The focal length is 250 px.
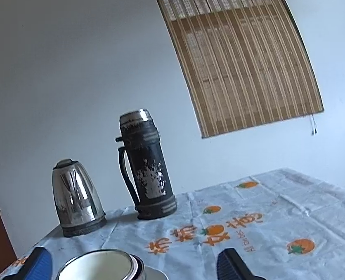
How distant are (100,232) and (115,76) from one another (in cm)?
159.2

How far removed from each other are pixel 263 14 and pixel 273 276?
7.576 feet

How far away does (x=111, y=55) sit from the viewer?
2.05 m

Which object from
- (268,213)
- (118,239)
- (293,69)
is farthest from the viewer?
(293,69)

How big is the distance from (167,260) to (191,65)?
1.85m

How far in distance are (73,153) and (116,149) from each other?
1.278ft

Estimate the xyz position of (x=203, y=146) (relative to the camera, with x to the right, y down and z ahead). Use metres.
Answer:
(0.251, 0.049, 2.063)

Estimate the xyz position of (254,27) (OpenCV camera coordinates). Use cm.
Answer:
(75.6, -102.7, 204.6)

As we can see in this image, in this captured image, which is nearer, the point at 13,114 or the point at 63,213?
the point at 63,213

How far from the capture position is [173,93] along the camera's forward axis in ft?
6.74

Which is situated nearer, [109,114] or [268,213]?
[268,213]

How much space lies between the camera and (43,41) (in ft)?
6.76

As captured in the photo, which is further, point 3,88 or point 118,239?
point 3,88

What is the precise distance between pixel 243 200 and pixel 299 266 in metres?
0.39

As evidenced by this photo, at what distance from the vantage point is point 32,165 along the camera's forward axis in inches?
82.47

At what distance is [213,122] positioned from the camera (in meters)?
2.09

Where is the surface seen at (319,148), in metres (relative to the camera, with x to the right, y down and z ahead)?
(1.331, 0.020, 2.021)

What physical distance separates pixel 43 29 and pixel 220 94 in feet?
5.74

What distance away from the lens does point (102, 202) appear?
206.8 cm

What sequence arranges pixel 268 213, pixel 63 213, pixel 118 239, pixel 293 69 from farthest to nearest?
pixel 293 69 → pixel 63 213 → pixel 118 239 → pixel 268 213

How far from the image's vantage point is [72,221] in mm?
745

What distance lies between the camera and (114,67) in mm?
2053

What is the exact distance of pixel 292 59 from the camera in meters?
2.03
